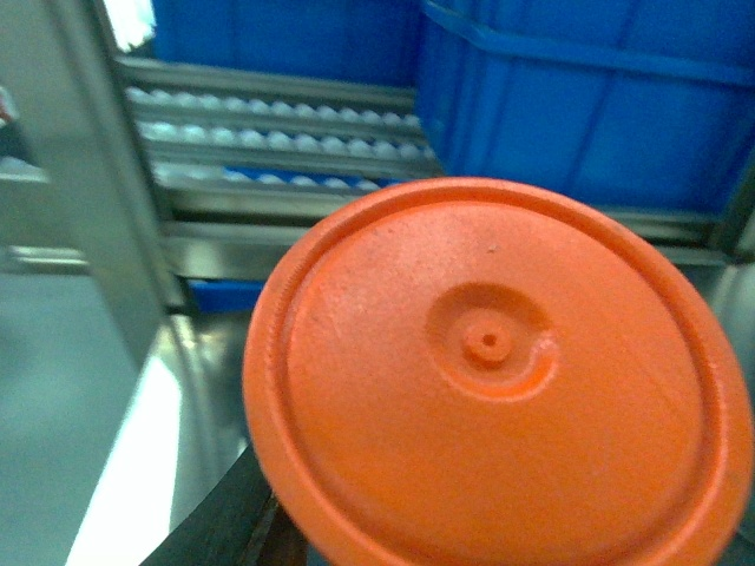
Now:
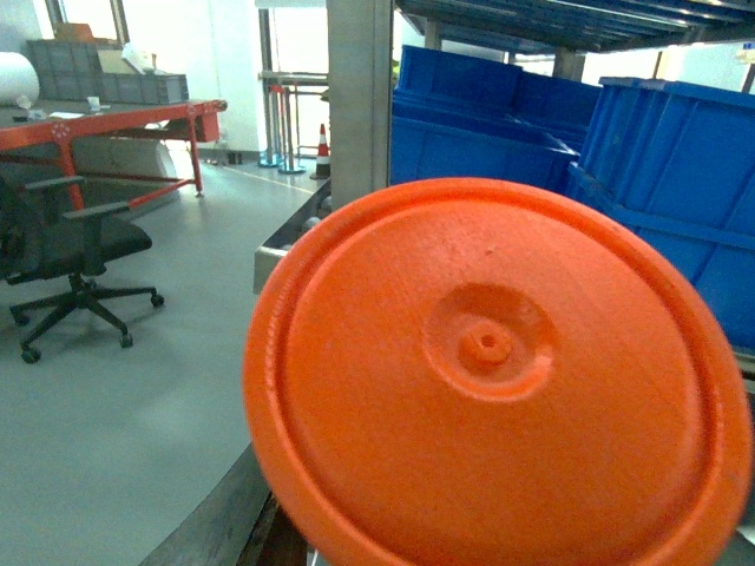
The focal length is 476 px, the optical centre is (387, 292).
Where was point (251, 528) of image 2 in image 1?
on the gripper
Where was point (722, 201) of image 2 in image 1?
[620, 5]
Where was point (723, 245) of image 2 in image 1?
[623, 74]
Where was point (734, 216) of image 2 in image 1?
[635, 27]
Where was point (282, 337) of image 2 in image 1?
moved
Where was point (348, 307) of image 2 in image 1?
moved
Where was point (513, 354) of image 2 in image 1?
moved
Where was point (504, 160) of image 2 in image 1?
[344, 16]
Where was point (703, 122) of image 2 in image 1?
out of view
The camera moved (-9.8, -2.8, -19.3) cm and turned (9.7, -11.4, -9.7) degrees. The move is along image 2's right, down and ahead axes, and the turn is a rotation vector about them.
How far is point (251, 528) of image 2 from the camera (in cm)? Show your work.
In image 1: it moves with the camera, so can't triangulate
Estimated depth ≈ 6.8 cm
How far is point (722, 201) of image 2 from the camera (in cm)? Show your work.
In image 1: (620, 5)
Lens distortion: small
Corrected for the turn = (620, 5) rotated by (-9.7, 11.4, 9.7) degrees = (769, 128)
Parallax in y = 128 − 201 = -73 px
Pixels from centre = 128 − 292 = -164 px
Depth = (focal length × move down − pixels from centre × move ahead) ÷ parallax = (476 × (-2.8) − (-164) × (-19.3)) ÷ (-73) = (-1332.8 − 3165.2) ÷ (-73) = -4498 ÷ (-73) = 61.6 cm
